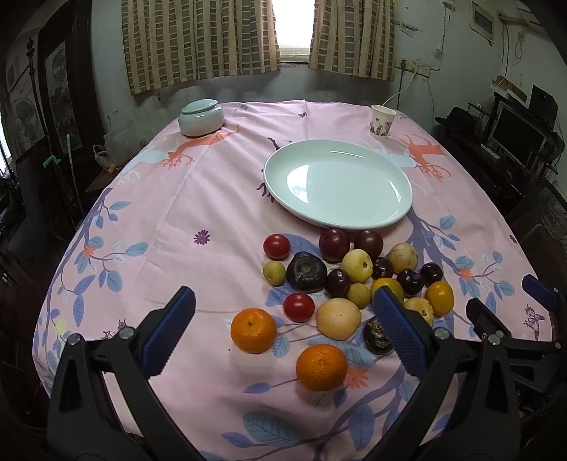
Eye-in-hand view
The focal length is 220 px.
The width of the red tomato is 1.2 inches.
